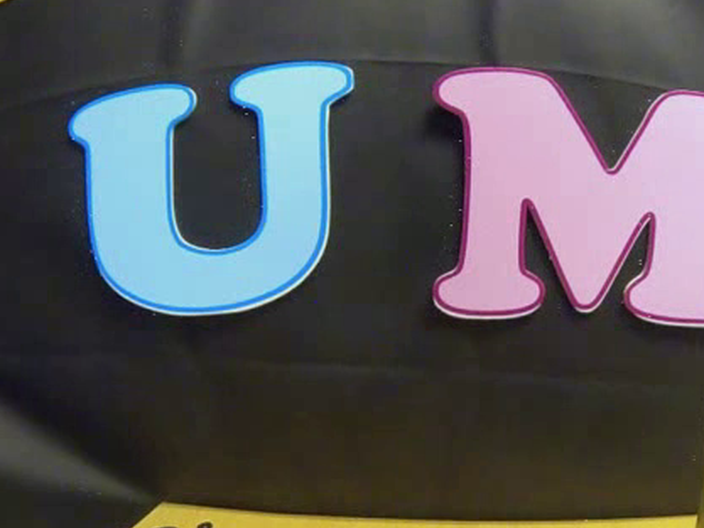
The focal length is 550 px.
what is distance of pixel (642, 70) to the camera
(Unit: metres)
Roughly 0.520 m from the viewpoint.
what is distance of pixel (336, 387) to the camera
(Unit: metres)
Roughly 0.596 m from the viewpoint.
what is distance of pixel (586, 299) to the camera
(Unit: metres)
Roughly 0.540 m from the viewpoint.
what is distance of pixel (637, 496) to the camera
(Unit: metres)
Roughly 0.551 m from the viewpoint.
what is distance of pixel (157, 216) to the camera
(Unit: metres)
Roughly 0.601 m from the viewpoint.
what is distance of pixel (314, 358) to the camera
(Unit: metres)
Roughly 0.595 m from the viewpoint.
